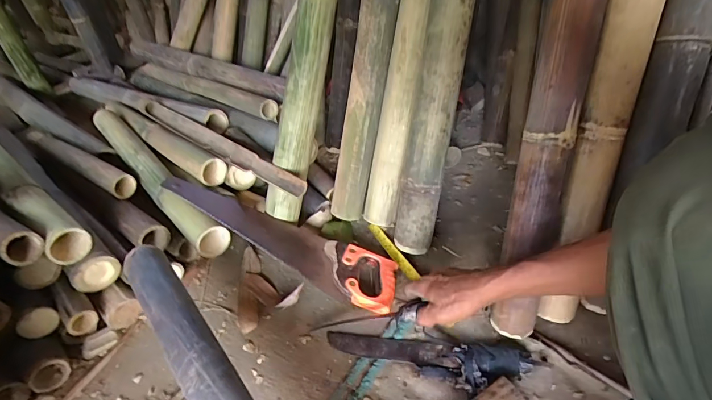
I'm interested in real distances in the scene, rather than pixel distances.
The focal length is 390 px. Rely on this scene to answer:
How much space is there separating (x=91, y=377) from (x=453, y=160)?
0.863 metres

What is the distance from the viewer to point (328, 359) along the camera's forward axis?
0.632 m

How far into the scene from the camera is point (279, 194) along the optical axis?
2.529ft

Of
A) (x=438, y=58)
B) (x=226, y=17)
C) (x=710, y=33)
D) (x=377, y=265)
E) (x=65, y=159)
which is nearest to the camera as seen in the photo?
(x=710, y=33)

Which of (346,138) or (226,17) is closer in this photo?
(346,138)

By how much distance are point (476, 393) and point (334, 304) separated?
268mm

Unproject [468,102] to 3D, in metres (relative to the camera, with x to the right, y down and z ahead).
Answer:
(0.336, -0.290, 1.172)

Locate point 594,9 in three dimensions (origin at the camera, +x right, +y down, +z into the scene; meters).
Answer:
(0.300, -0.239, 0.496)

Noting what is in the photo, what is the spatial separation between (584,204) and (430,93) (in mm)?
292

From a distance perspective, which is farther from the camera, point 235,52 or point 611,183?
point 235,52

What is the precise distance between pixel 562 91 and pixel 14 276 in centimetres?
86.3

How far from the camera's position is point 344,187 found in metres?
0.821

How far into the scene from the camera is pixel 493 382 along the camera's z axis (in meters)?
0.551

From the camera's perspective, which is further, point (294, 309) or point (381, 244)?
point (381, 244)

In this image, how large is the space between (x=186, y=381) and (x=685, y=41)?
2.482 ft

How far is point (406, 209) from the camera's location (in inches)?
28.91

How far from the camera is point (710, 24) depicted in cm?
48.5

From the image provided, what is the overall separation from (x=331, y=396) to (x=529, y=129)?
0.481 metres

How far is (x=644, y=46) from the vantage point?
52.2 cm

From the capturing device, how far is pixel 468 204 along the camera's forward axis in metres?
0.883

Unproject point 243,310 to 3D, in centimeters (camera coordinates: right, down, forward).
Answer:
(-20.0, 19.7, 70.3)

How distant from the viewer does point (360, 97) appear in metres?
0.752

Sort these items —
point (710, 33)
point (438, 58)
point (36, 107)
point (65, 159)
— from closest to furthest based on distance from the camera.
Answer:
point (710, 33), point (438, 58), point (65, 159), point (36, 107)
